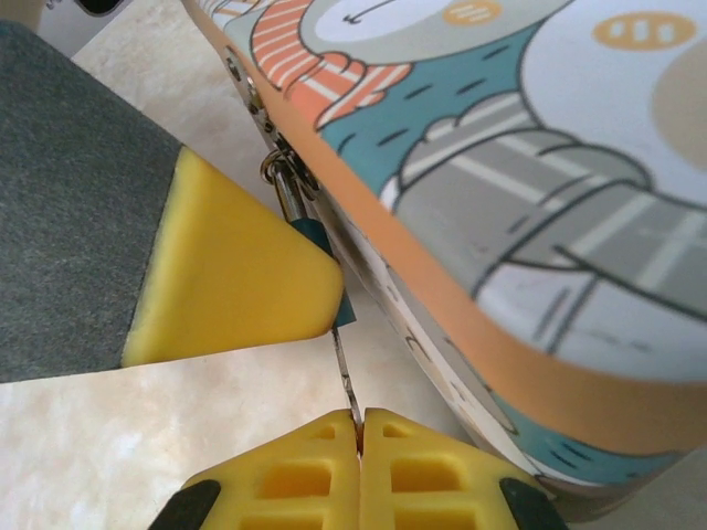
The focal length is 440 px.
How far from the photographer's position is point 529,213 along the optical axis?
0.041 m

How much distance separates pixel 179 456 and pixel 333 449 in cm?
9.9

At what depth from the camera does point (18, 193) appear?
2.47 inches

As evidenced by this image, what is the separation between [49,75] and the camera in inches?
2.48

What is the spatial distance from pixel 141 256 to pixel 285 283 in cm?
2.5

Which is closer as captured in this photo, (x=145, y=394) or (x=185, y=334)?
(x=185, y=334)

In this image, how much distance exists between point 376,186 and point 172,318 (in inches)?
1.57

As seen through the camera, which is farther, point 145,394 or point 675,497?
point 145,394

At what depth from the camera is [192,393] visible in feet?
0.524

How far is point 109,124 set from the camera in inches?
2.55

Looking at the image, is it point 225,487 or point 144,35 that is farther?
point 144,35

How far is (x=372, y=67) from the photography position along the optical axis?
0.199 ft

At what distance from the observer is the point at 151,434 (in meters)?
0.158

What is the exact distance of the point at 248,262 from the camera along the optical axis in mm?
74

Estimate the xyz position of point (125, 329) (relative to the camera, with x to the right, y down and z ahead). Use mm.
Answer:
(-35, 9, 66)

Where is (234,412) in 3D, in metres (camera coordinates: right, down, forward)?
(-0.041, 0.049, 0.147)

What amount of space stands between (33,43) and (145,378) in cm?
14.1
